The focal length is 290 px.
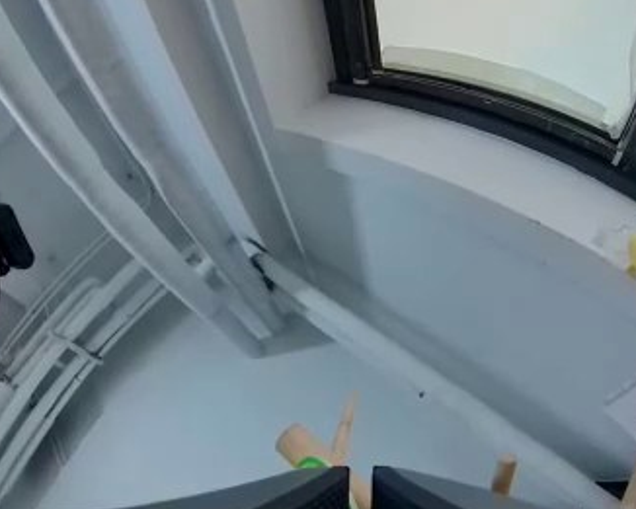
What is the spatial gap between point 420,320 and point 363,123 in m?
0.75

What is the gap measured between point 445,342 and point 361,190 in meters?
0.70

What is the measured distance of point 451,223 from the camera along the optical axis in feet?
2.18

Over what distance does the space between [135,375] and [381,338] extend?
1.77m

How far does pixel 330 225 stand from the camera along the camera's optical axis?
1135mm

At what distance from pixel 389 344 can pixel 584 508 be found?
974 mm

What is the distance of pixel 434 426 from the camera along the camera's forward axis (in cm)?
118.0

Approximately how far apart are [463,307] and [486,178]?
0.44 meters

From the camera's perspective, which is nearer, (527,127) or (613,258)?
(613,258)

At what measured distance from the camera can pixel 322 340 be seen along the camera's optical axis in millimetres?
1643

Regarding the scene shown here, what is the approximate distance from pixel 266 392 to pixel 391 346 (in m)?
0.87

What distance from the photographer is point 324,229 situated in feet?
3.94

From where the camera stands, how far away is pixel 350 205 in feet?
3.10

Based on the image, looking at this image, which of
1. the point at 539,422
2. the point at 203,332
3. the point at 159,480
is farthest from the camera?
the point at 203,332

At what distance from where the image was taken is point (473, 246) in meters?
0.66

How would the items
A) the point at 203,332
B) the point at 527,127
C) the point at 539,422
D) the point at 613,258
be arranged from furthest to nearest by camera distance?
the point at 203,332 → the point at 539,422 → the point at 527,127 → the point at 613,258

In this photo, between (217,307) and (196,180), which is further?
(217,307)

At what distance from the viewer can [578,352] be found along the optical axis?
55.2 cm

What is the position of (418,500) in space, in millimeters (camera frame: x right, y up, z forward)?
(28, -70, 63)

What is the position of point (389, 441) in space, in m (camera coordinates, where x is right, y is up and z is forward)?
(0.329, -0.889, 1.190)

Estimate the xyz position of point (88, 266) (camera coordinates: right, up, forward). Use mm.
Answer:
(-1530, -11, 1773)

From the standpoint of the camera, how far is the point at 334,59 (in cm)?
94.2

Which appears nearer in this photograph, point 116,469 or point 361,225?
point 361,225
